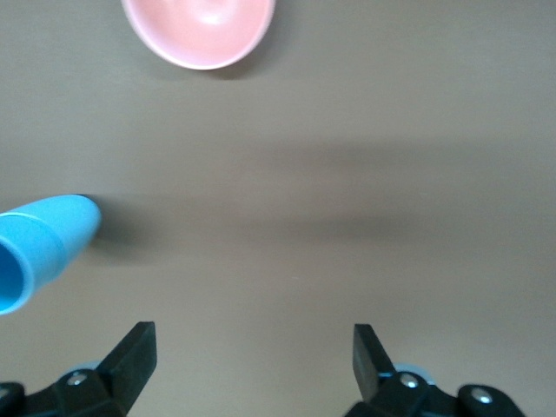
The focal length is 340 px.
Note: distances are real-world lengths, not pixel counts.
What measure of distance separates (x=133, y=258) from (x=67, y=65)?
0.238 metres

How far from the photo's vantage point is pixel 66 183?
0.405 meters

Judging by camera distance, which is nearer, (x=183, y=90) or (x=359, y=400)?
(x=183, y=90)

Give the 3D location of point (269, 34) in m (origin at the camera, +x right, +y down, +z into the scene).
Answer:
(-0.011, -0.191, 0.363)

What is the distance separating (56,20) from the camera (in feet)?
1.143

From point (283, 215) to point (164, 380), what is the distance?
32.4 cm

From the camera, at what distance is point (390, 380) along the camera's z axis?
4.18 inches

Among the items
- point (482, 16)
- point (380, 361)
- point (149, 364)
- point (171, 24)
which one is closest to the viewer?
point (380, 361)

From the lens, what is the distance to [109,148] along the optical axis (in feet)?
1.293

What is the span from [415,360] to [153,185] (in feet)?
1.528

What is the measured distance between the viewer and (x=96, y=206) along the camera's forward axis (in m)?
0.415

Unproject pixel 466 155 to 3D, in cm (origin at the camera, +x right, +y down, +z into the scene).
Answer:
(23.2, -6.7, 41.7)

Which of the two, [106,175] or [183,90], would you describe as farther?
[106,175]

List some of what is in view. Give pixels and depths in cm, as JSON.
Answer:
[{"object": "tipped cup", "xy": [44, 247], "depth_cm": 30.3}, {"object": "pink bowl", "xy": [199, 29], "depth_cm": 34.7}]

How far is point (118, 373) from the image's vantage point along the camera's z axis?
0.115 metres

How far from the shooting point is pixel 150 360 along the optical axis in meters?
0.142

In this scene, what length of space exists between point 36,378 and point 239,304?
0.328m

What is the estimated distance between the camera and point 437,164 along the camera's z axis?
1.374 ft
